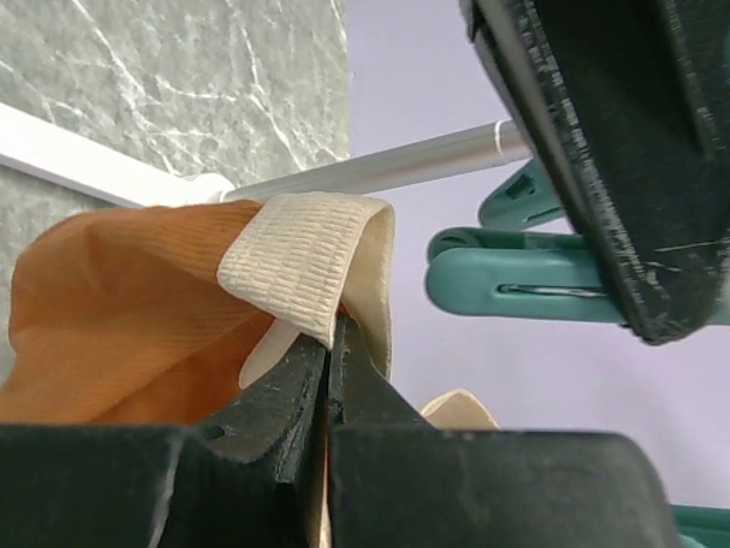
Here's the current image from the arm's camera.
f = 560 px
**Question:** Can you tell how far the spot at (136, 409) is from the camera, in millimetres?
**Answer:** 160 mm.

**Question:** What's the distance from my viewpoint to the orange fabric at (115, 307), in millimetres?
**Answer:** 165 mm.

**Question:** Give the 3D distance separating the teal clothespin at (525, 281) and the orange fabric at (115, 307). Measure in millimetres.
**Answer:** 119 mm.

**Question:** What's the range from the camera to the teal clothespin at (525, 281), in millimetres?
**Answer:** 114 mm.

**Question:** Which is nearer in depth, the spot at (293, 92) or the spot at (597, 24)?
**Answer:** The spot at (597, 24).

